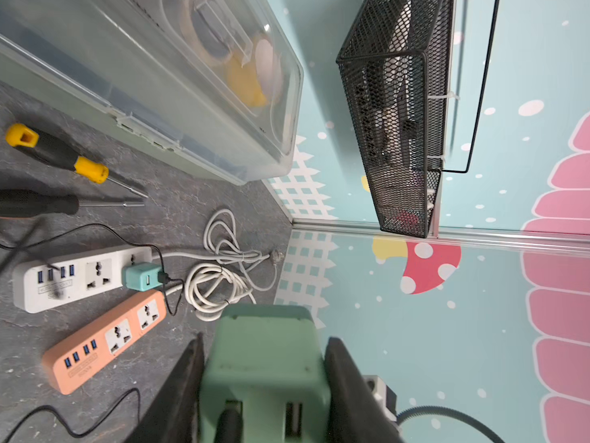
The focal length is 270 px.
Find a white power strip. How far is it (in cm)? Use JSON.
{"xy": [84, 275], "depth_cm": 33.9}
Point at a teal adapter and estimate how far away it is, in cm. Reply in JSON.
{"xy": [140, 275], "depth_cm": 36.0}
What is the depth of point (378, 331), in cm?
74.4
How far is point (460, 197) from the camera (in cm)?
66.4
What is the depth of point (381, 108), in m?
0.30
